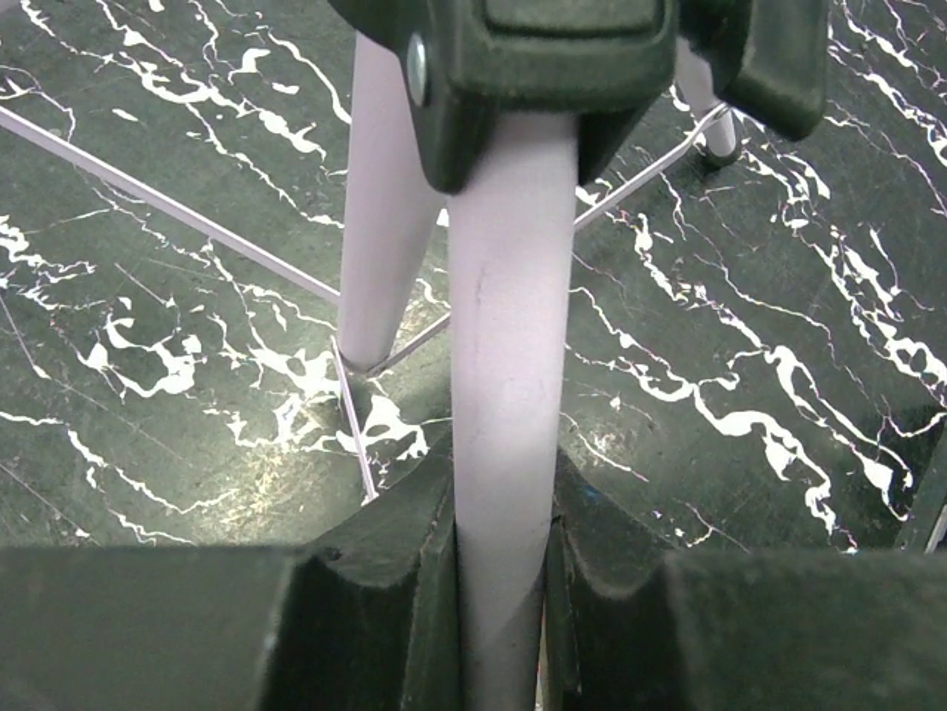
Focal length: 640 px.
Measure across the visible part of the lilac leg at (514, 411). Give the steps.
Real size ≈ 1.2 cm
Edge pixels: (453, 409), (558, 414)
Apparent size = sqrt((558 - 453)^2 + (414 - 409)^2) = 105 px
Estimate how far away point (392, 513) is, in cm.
9.1
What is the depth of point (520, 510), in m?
0.080
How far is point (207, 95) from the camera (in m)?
0.287
